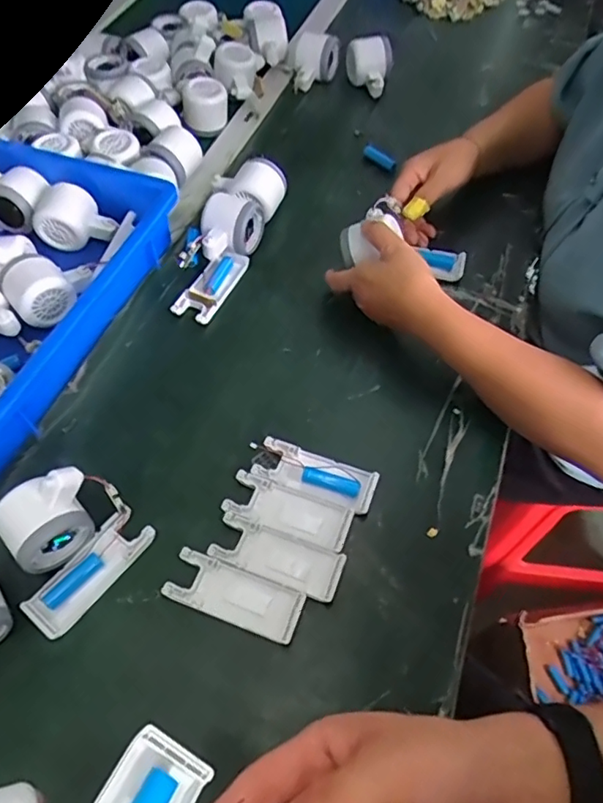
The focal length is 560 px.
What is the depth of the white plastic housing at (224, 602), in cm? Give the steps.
Edge pixels: (165, 583), (293, 635)
Actual size ≈ 10.5 cm
Apparent size = √((293 - 165)² + (635 - 583)²) = 138 px
Depth = focal length · actual size / apparent size = 560 · 10.5 / 138 = 42.6 cm
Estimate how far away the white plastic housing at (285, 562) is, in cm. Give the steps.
Edge pixels: (210, 545), (335, 593)
Actual size ≈ 10.7 cm
Apparent size = √((335 - 210)² + (593 - 545)²) = 134 px
Depth = focal length · actual size / apparent size = 560 · 10.7 / 134 = 44.7 cm
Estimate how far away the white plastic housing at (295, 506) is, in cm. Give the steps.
Edge pixels: (224, 499), (344, 543)
Actual size ≈ 10.7 cm
Apparent size = √((344 - 224)² + (543 - 499)²) = 128 px
Depth = focal length · actual size / apparent size = 560 · 10.7 / 128 = 46.8 cm
